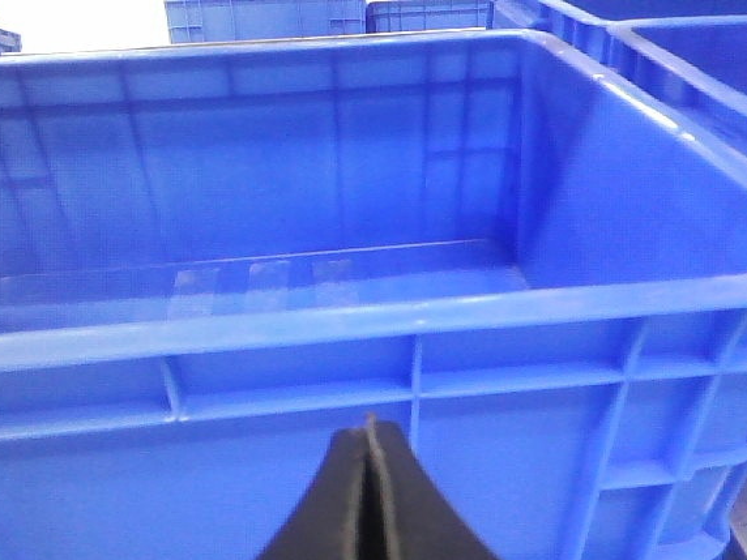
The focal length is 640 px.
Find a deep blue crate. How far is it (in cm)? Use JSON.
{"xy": [218, 25], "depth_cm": 140.8}
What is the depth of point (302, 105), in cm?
44.5
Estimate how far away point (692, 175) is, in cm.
26.7
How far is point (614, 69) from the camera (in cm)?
43.5
